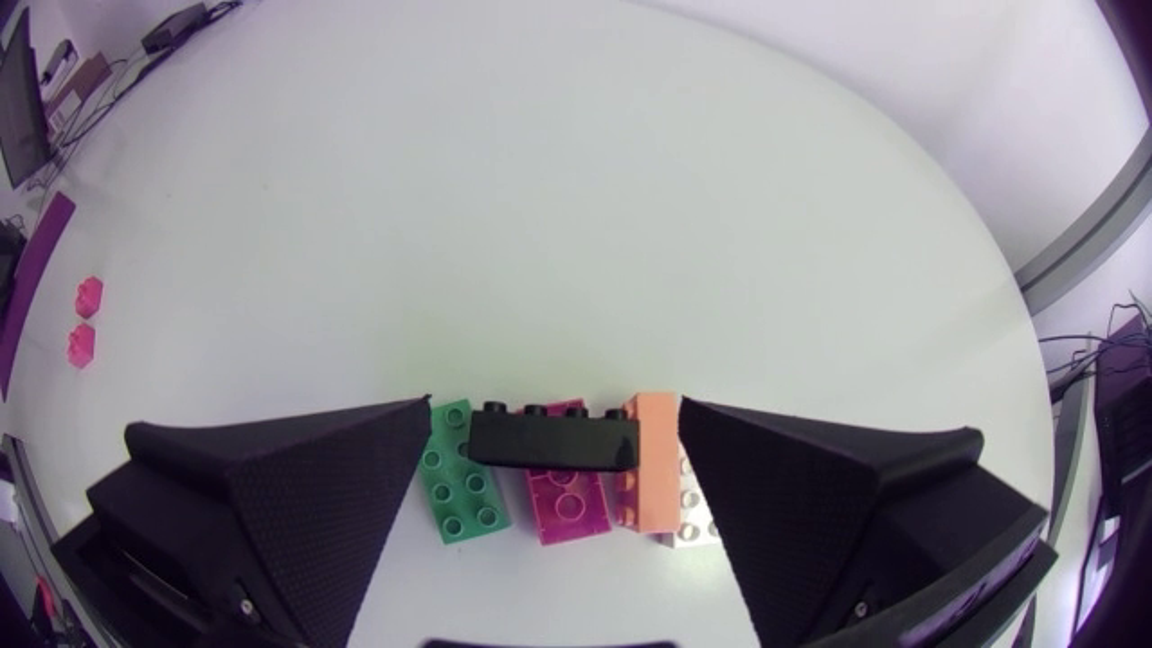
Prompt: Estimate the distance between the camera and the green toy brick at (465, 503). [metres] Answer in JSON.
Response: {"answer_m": 0.161}

